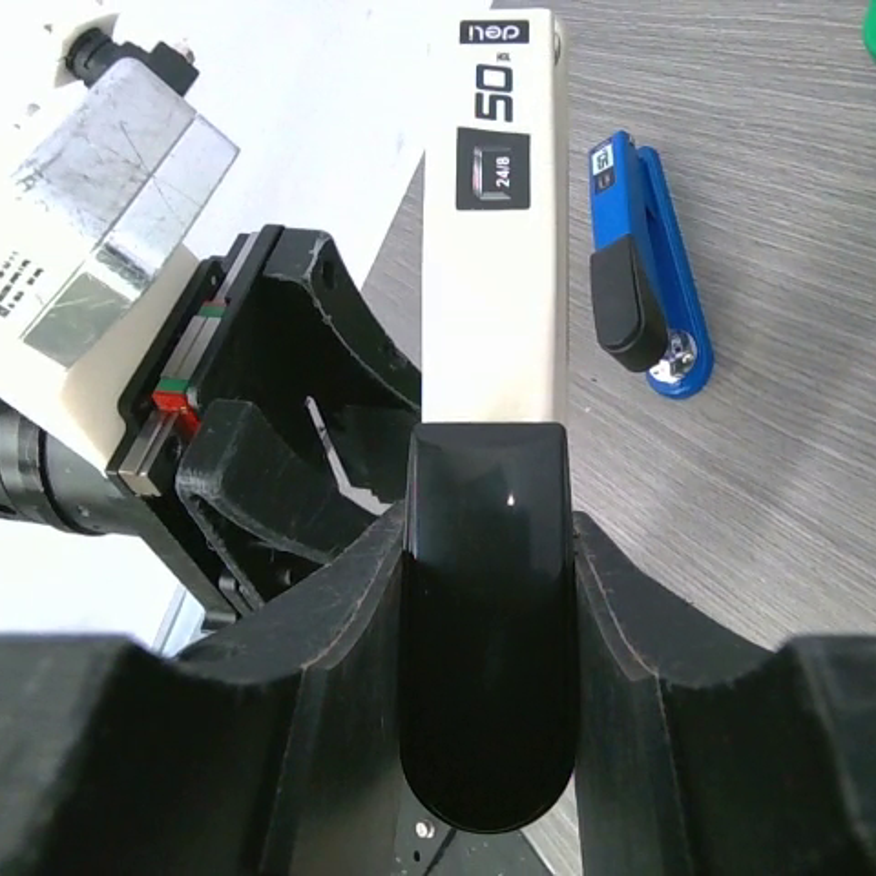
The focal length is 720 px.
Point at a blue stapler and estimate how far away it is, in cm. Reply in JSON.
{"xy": [648, 314], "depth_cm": 33.0}
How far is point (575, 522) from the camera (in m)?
0.134
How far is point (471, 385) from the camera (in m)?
0.126
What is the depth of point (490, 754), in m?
0.110
